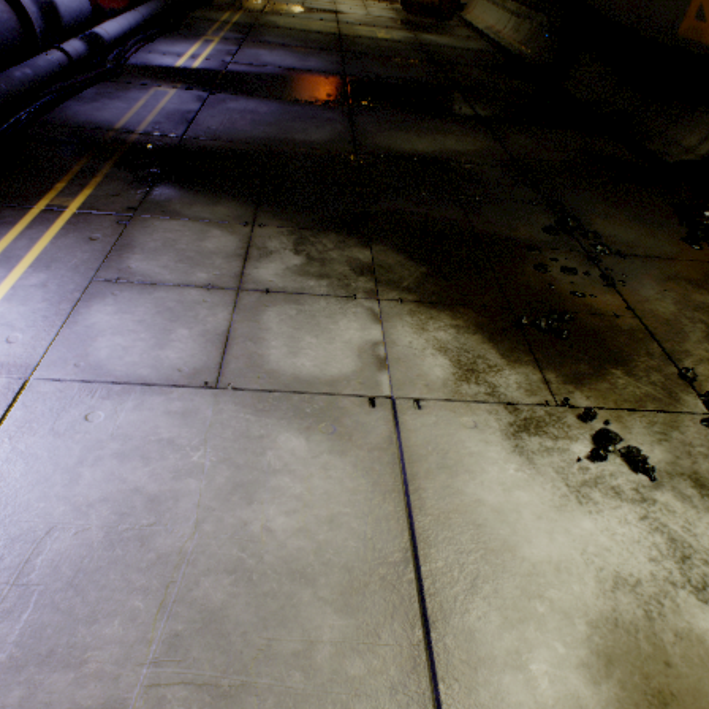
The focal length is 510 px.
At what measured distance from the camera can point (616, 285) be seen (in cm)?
320

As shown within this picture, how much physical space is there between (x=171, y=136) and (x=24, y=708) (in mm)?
4162

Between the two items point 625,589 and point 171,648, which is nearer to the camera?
point 171,648

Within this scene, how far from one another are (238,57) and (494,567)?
23.8 ft

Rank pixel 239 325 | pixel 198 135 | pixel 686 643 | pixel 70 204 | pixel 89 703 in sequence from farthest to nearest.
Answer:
pixel 198 135 > pixel 70 204 > pixel 239 325 > pixel 686 643 > pixel 89 703

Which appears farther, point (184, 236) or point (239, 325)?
point (184, 236)

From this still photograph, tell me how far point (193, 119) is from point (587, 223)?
11.7 feet

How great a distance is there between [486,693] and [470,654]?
0.33 ft

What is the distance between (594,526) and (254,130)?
4.27m

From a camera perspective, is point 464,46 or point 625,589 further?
point 464,46

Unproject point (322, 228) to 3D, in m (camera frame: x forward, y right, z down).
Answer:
(3.32, -0.22, -0.82)

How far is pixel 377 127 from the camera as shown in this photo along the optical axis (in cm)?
513

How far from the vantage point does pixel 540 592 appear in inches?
63.6

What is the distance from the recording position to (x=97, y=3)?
634cm

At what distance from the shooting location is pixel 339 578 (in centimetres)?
157

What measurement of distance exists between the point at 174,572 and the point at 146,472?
40cm

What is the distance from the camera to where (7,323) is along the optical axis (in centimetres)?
226

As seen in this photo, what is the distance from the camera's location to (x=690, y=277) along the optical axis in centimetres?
340

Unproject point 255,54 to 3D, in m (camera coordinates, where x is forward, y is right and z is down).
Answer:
(7.07, -1.40, -4.19)

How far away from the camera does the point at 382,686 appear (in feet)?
4.46

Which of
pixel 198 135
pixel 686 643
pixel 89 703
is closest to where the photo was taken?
pixel 89 703

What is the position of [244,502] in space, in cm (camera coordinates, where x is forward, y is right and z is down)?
(172, -38, 51)

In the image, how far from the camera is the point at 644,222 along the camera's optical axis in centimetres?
403
